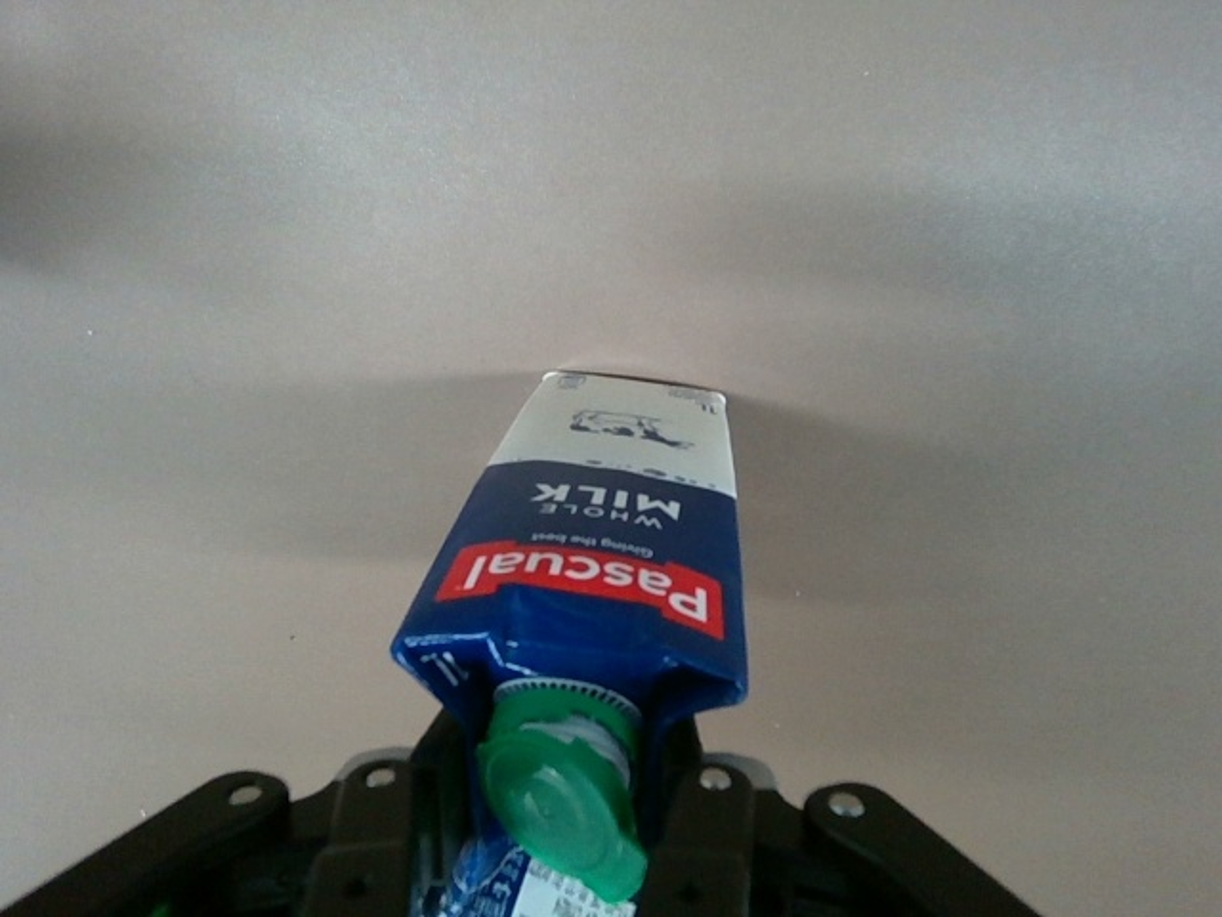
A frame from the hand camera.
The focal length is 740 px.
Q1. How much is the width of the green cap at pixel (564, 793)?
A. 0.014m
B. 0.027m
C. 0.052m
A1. B

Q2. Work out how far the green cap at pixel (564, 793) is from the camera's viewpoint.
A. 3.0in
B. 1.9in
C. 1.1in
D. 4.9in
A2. D

